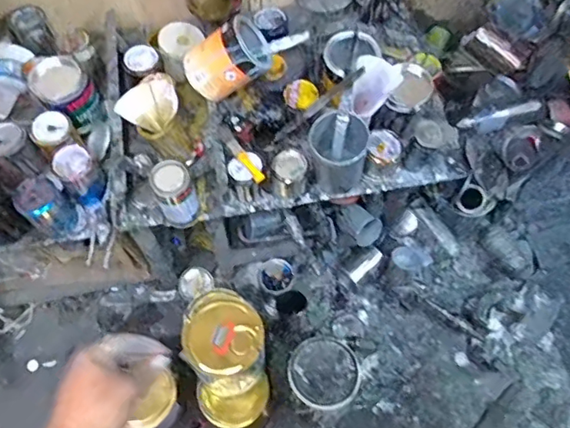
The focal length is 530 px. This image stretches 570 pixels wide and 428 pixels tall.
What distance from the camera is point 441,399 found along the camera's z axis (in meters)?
1.406

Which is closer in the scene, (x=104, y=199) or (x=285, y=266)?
(x=104, y=199)

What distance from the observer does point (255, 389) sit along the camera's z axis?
3.982 feet

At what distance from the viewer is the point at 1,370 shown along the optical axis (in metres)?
1.421

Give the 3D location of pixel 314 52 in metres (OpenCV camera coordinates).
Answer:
(0.056, -0.310, 1.020)

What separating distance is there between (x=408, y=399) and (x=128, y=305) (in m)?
0.807

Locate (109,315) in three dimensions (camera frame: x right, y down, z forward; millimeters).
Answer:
(-497, 289, 1495)

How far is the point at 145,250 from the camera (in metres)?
1.235

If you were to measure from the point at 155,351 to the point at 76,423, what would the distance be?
11.2 centimetres

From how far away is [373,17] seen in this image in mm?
1182

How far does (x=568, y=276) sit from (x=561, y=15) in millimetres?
727

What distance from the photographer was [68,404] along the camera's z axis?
462 mm

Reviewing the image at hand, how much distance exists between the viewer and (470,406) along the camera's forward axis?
139.3cm

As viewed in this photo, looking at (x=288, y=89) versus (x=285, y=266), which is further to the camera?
(x=285, y=266)

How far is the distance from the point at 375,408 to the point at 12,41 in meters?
1.219

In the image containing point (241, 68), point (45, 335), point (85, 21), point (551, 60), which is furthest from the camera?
point (45, 335)

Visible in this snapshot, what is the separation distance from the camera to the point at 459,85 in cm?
141.0

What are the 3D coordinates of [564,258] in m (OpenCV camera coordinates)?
(0.823, 0.130, 1.583)

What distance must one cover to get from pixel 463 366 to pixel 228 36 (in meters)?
1.058

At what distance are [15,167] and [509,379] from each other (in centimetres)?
129.3

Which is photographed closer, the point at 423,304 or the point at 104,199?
the point at 104,199

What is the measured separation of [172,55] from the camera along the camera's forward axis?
3.456 ft

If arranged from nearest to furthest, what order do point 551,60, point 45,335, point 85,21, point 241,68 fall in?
point 241,68 → point 85,21 → point 551,60 → point 45,335
